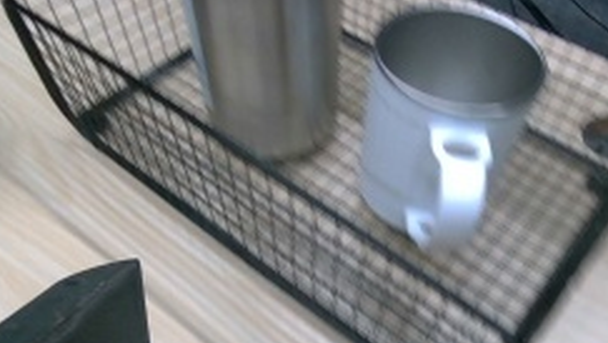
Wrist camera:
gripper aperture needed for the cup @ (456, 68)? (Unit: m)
I'd say 0.075 metres.

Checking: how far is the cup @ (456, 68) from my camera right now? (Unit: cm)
It's about 29.0 centimetres away.

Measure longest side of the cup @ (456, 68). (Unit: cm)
Around 12.5 centimetres long.

